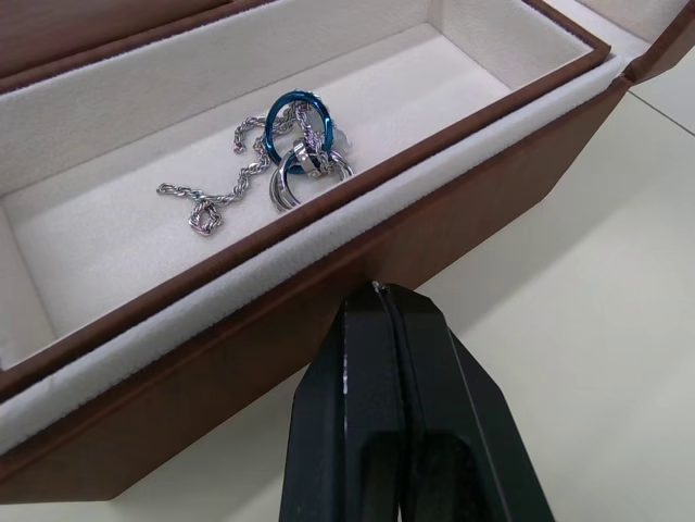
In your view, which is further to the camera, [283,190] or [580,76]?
[283,190]

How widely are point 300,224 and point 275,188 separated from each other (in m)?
0.065

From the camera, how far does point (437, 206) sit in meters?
0.089

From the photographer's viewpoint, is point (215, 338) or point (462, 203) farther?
point (462, 203)

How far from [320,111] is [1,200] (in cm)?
10.6

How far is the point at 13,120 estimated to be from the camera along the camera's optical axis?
114 mm

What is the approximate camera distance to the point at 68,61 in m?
0.111

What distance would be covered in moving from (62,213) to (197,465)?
87 millimetres

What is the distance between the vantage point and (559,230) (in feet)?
0.480

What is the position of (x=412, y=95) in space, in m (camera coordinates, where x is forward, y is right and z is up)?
(0.161, 0.024, 0.062)

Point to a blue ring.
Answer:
[293,151]

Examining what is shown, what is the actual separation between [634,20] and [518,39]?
0.033 meters

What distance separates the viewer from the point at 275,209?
0.137 m

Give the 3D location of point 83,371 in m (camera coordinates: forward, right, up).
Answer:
(0.064, -0.040, -0.017)

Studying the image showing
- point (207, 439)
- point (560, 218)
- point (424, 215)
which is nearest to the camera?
point (424, 215)

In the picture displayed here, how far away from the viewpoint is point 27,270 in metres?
0.121

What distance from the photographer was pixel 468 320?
0.426ft

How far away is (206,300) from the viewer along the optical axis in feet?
0.229
